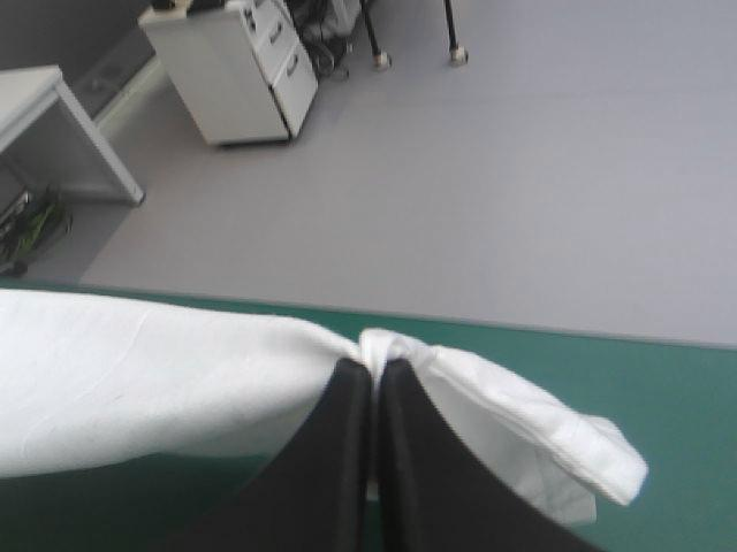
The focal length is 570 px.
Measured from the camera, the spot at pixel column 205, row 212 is 194 cm away.
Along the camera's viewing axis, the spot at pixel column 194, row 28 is 174 cm out.
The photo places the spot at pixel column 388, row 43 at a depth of 250 cm.
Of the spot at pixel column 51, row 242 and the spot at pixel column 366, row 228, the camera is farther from the spot at pixel column 51, row 242.
